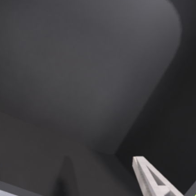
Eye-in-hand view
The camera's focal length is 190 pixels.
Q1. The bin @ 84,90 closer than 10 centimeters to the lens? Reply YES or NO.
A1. NO

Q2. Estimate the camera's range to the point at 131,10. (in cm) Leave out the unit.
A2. 15.2

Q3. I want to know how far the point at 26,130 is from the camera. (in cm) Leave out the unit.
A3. 16.5

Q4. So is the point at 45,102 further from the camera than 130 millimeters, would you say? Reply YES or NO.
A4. YES

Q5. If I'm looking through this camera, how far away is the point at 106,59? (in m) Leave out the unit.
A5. 0.163

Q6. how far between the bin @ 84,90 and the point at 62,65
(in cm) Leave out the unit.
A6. 2.9

